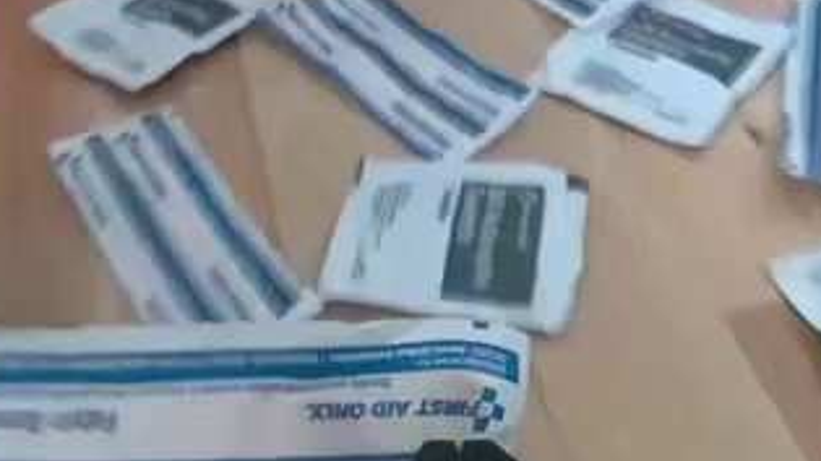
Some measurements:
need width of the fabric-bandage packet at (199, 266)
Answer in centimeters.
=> About 3.5 centimetres.
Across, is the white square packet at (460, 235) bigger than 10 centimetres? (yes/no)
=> No.
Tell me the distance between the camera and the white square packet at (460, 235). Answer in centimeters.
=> About 19.6 centimetres.
